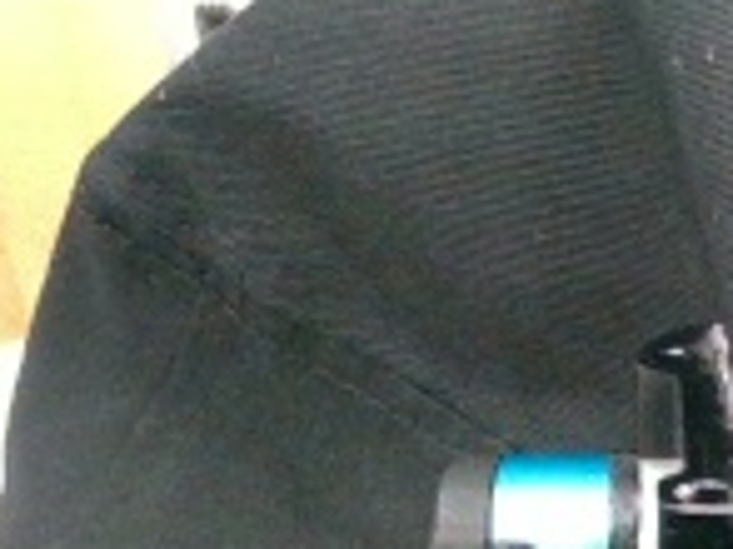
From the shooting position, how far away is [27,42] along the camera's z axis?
181.3 cm

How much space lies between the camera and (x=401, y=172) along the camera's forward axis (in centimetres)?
14.7

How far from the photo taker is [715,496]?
8.0 cm

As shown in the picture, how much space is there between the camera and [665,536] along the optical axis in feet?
0.258
